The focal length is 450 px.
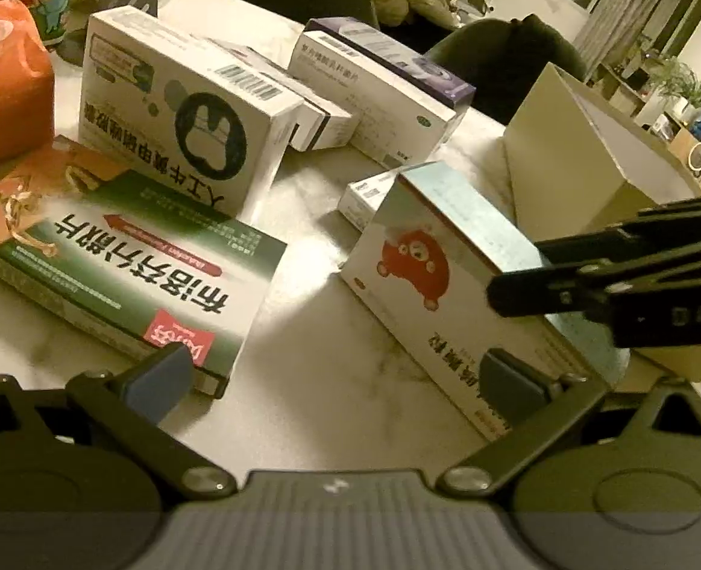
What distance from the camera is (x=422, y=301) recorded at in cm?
21.8

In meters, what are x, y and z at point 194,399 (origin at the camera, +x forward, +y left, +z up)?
(0.172, 0.063, -0.048)

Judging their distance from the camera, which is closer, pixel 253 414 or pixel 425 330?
pixel 253 414

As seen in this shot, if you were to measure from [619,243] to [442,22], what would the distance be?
1039 mm

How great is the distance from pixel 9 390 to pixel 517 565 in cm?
9.9

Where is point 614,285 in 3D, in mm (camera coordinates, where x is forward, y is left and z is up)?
(131, -88, -1)

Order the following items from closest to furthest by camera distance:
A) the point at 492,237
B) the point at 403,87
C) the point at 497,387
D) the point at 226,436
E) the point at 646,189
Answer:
the point at 497,387 → the point at 226,436 → the point at 492,237 → the point at 403,87 → the point at 646,189

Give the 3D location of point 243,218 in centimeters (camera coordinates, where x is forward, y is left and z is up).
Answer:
(22.7, 5.6, 3.4)

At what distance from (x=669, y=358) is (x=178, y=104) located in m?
0.423

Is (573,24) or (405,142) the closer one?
(405,142)

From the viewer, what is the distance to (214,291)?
0.183 meters

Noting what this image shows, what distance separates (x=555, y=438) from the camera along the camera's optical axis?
7.5 centimetres

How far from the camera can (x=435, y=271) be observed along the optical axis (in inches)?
8.15

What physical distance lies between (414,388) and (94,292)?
6.17 inches

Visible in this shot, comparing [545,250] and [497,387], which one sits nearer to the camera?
[497,387]

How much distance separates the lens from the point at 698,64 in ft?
8.944

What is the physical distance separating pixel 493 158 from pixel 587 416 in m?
0.424

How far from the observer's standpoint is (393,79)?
1.040 ft

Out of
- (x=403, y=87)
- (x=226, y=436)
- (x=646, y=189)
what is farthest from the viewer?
(x=646, y=189)

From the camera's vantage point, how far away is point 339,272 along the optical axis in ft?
0.831

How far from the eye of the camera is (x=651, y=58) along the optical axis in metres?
3.236

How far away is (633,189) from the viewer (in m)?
0.239

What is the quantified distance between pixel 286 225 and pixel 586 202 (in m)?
0.204
